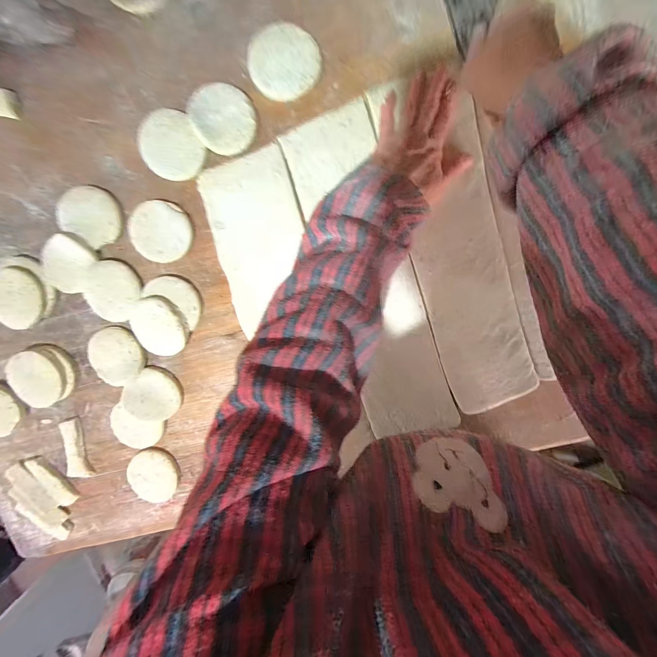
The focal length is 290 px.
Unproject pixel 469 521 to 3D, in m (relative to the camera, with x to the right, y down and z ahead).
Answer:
(0.096, 0.131, 0.196)

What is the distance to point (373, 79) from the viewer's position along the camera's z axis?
33.4 centimetres

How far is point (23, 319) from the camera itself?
0.382 meters

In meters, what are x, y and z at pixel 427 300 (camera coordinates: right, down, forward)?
(0.127, -0.036, 0.369)

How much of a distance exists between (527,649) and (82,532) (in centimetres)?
63.1

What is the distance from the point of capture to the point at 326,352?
205mm

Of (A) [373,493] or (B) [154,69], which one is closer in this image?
(A) [373,493]

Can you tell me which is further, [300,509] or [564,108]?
[564,108]

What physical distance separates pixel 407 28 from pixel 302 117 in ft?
0.492

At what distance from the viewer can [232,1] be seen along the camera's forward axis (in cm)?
32.5

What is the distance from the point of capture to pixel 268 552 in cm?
13.9

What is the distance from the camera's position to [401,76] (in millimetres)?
327

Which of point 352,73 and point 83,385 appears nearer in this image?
point 352,73

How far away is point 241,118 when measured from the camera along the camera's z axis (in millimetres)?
337

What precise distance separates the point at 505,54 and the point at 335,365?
0.912 feet

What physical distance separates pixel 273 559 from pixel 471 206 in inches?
15.00

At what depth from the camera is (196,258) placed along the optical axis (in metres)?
0.377

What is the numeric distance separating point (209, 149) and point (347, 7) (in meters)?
0.222

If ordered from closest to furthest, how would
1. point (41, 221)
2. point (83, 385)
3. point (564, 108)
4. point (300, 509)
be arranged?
point (300, 509)
point (564, 108)
point (41, 221)
point (83, 385)

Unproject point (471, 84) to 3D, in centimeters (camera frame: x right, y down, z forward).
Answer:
(12.6, -21.5, 25.4)

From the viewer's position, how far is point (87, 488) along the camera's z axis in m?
0.452

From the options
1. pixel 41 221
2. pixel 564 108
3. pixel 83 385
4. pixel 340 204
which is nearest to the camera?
pixel 564 108

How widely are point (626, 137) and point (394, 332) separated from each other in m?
0.250
